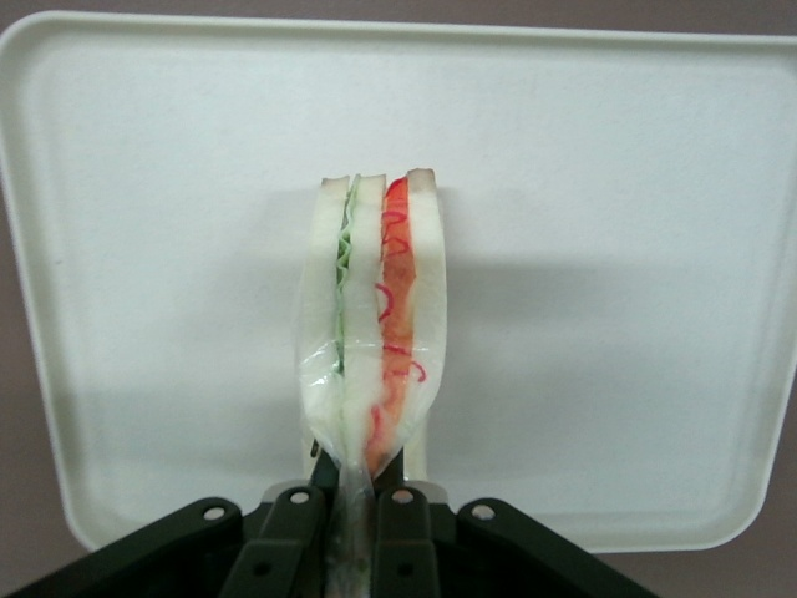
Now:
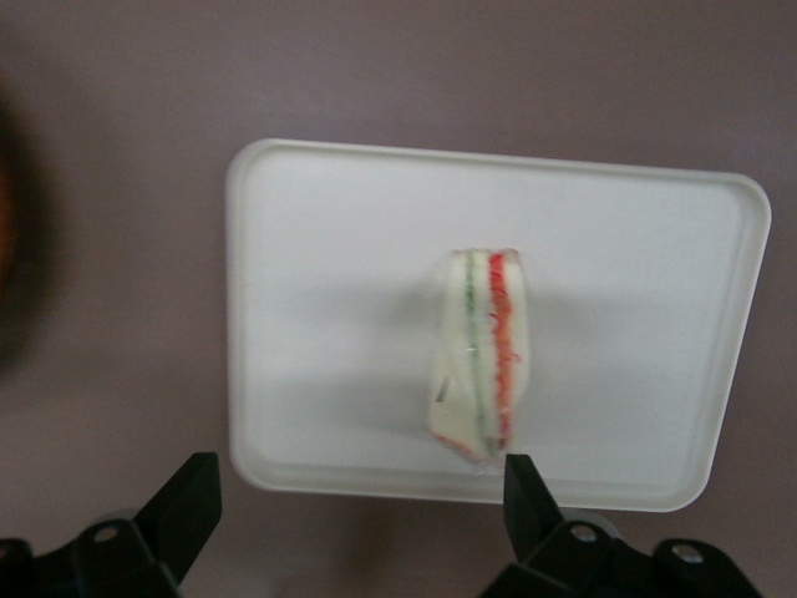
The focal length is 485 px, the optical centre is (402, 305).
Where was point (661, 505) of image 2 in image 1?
[699, 539]
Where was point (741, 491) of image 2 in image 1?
out of view
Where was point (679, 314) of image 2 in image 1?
[716, 265]
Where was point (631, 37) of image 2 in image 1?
out of view
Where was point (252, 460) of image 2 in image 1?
[100, 527]
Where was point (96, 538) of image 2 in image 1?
on the gripper
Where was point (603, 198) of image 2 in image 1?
[596, 91]
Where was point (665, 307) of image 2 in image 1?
[696, 255]
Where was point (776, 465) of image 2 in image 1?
out of view
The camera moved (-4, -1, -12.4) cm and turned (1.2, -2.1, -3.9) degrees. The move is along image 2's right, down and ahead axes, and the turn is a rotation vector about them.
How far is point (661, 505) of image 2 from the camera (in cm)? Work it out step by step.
Match in image 1: (699, 539)
Lens distortion: small
With the camera's turn undone = (699, 539) rotated by (-1.2, 2.1, 3.9) degrees = (710, 578)
Parallax in y = 578 − 505 = 73 px
Pixels from centre = 578 − 305 = 273 px
Depth = (focal length × move down − pixels from centre × move ahead) ÷ parallax = (485 × (-1) − 273 × (-12.4)) ÷ 73 = (-485 − (-3385.2)) ÷ 73 = 2900.2 ÷ 73 = 39.7 cm
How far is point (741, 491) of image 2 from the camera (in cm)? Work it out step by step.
Match in image 1: out of view, so can't triangulate
Depth ≈ 39.3 cm
